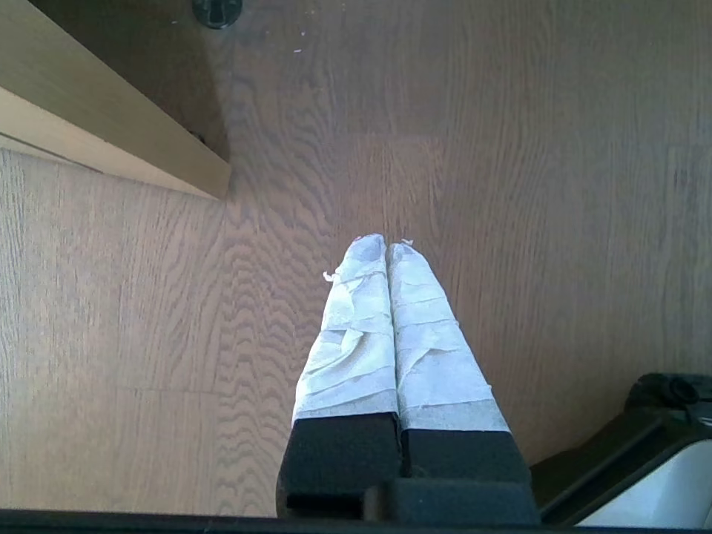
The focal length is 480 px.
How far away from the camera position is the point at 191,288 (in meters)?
0.586

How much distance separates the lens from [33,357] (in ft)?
1.911

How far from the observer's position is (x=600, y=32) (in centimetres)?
60.6

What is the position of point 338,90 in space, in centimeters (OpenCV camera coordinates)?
(-2.2, -21.8, 60.0)

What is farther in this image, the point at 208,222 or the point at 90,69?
the point at 208,222

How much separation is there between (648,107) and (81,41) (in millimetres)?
709

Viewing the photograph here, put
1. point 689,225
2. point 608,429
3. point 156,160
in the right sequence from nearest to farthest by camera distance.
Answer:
point 156,160, point 608,429, point 689,225

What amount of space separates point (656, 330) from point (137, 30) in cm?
74.3

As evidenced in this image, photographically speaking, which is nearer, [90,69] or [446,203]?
[90,69]

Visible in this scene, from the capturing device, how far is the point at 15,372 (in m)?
0.583

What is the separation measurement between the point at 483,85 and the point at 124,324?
0.532 m

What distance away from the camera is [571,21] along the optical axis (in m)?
0.606

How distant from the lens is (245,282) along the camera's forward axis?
0.589m

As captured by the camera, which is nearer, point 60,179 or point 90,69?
point 90,69

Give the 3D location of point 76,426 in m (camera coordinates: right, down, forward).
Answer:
(-0.351, 0.200, 0.584)

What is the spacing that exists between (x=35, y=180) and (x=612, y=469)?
720 mm

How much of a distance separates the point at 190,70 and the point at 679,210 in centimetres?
62.6

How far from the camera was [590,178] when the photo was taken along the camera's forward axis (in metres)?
0.603

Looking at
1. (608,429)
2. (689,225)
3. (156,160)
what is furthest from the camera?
(689,225)

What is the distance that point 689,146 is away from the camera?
0.605 m

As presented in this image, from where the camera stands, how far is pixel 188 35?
1.960 feet

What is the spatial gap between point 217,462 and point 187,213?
31.1 centimetres

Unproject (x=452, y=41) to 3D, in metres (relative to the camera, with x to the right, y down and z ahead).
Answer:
(0.119, -0.279, 0.604)
